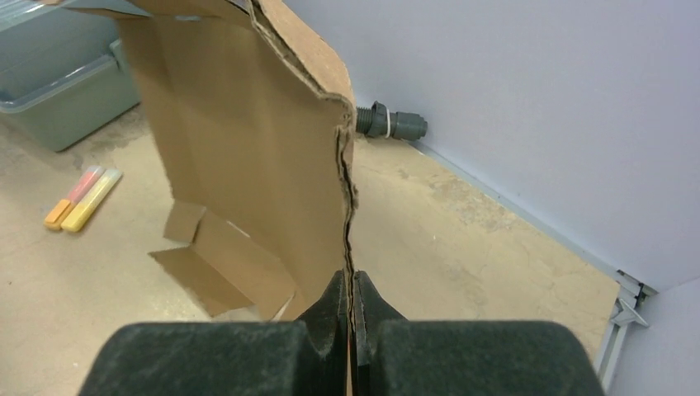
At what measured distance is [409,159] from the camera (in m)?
0.688

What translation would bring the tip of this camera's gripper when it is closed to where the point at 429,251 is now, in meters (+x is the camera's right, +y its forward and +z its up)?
(0.120, 0.435, -0.053)

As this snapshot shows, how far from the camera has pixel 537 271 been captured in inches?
23.13

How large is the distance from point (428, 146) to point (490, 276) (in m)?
0.285

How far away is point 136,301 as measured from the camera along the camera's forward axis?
483 millimetres

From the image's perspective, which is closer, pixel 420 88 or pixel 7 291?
pixel 7 291

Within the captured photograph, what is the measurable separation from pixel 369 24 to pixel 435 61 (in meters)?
0.145

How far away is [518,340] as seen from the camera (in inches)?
1.32

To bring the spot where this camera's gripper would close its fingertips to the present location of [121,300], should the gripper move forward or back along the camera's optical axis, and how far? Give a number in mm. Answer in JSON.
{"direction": "forward", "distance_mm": 334}

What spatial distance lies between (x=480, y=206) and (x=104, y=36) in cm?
68.2

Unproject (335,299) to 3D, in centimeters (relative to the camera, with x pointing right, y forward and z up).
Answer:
(-0.6, 10.4, -2.8)

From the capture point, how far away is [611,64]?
17.92 inches

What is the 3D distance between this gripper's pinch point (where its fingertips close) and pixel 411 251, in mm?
443

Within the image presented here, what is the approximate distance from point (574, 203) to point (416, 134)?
0.299 meters

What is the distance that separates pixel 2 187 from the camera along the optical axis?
550 mm

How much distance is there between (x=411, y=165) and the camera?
0.682 metres

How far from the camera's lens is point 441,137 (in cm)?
70.1

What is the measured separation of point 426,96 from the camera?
26.27 inches

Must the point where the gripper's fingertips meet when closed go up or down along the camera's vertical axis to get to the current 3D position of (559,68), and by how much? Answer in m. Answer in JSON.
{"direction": "up", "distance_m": 0.214}

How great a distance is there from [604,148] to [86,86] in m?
0.802

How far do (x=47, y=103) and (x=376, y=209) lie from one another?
528 millimetres

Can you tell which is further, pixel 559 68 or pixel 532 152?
pixel 532 152

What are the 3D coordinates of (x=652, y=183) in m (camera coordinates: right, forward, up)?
(0.423, 0.506, 0.028)

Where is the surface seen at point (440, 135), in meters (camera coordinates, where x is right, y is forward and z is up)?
(0.163, 0.699, 0.131)

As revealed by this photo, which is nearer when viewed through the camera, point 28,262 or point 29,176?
point 28,262
